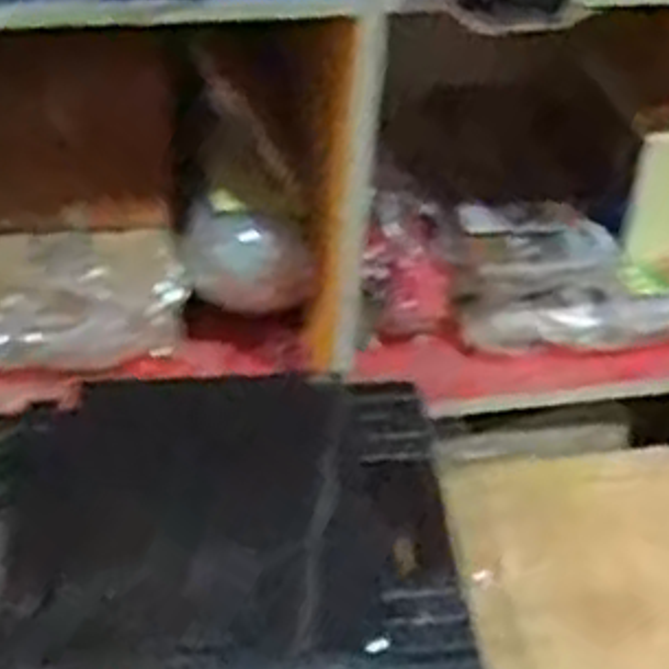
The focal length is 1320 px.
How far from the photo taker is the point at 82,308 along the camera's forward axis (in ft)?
2.71

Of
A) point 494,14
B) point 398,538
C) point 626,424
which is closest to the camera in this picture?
point 494,14

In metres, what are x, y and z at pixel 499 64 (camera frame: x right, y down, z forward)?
(0.126, -0.207, 0.996)

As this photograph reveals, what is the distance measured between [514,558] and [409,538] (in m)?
0.09

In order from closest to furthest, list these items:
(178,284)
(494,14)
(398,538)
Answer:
1. (494,14)
2. (398,538)
3. (178,284)

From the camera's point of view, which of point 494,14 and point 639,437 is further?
point 639,437

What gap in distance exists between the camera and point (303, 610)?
735mm

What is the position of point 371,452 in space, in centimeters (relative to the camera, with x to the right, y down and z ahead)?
(2.1, 6.7, 75.9)

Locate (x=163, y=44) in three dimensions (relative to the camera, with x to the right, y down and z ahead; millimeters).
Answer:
(-99, -167, 750)

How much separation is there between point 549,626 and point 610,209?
1.358ft

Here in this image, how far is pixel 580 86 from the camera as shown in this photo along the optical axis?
0.97 meters

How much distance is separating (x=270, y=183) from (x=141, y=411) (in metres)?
0.17

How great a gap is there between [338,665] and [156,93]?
1.156 ft

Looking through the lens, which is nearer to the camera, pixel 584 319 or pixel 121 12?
pixel 121 12

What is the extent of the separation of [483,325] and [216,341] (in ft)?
0.61

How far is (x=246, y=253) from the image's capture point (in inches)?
33.29

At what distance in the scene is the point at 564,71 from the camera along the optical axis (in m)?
0.97

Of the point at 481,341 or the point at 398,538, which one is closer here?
the point at 398,538

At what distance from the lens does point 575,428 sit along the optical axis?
926mm

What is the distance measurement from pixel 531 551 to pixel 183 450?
22.1 cm

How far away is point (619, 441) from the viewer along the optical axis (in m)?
0.93

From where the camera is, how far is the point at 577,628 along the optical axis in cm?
78.5

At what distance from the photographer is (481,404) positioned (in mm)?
925
